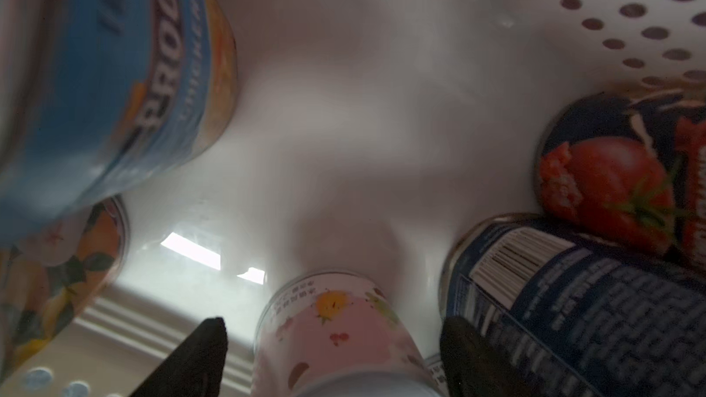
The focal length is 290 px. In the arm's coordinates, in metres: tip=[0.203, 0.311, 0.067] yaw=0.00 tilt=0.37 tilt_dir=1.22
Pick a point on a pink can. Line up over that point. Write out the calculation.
Pink can: pixel (330, 332)
Going straight down, the gripper lands at: (316, 262)
Gap right in the image ≈ 0.002 m
Gap up in the image ≈ -0.008 m
Image right, in the arm's axes = (cos(yaw), sin(yaw)) = (cos(0.00), sin(0.00)) = (1.000, 0.000)
Image up, in the arm's axes = (-sin(yaw), cos(yaw)) = (0.000, 1.000)
Move = gap right × image right + gap up × image up = 0.002 × (1.000, 0.000) + (-0.008) × (0.000, 1.000) = (0.002, -0.008) m
New position = tip + move = (0.203, 0.311) + (0.002, -0.008) = (0.205, 0.303) m
Length of the move = √(0.002² + (-0.008)²) = 0.008 m
Lined up before moving (within 0.02 m)? 0.008 < 0.02, so yes
